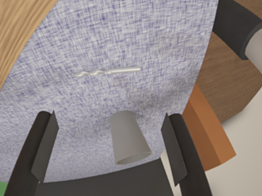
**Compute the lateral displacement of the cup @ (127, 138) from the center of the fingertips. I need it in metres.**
Right 0.027 metres

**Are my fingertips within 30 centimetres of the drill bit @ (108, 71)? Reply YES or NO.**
YES

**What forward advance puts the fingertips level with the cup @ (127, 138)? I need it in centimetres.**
About 8.9 centimetres

